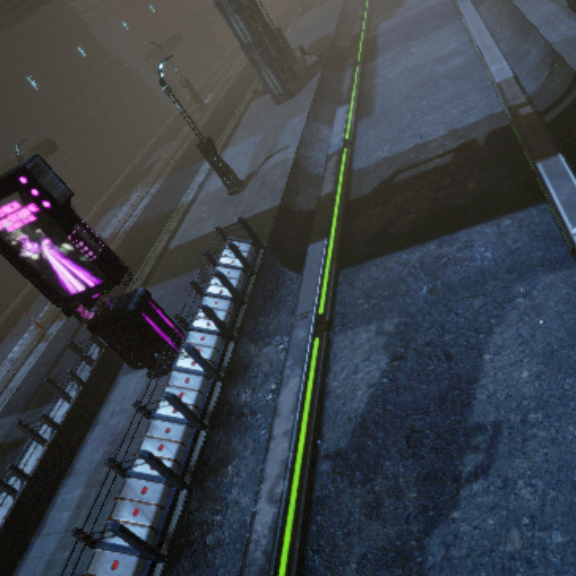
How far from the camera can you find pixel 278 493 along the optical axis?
9733 millimetres

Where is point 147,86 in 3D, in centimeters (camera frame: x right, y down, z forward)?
(-1070, -1556, 3727)

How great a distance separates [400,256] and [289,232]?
434 centimetres

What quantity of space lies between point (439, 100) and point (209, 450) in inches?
606

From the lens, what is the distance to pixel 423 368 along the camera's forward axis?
10709 mm

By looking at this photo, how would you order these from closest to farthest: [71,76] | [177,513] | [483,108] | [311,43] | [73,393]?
1. [177,513]
2. [73,393]
3. [483,108]
4. [71,76]
5. [311,43]

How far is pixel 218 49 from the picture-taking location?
48204 mm

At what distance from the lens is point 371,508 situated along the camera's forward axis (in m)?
9.37

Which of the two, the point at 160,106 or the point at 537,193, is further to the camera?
the point at 160,106

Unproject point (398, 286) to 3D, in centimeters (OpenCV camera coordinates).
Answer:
(283, -12, 1282)

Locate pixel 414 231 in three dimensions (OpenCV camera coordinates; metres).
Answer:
(3.60, -1.68, 14.03)

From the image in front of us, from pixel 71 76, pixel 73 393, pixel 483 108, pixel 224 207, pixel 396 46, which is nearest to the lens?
pixel 73 393

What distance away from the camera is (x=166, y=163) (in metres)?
29.0

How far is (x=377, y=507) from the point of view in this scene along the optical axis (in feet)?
30.6

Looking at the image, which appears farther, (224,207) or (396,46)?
(396,46)

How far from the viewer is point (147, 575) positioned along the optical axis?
945 cm

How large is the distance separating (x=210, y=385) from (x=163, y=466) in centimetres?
226

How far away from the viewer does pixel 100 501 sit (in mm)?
11630

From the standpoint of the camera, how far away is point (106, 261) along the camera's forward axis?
37.8 ft

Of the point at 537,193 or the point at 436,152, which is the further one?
the point at 436,152

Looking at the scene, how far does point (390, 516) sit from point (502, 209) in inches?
308

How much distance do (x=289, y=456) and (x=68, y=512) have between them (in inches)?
204

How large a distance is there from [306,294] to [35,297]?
1526cm
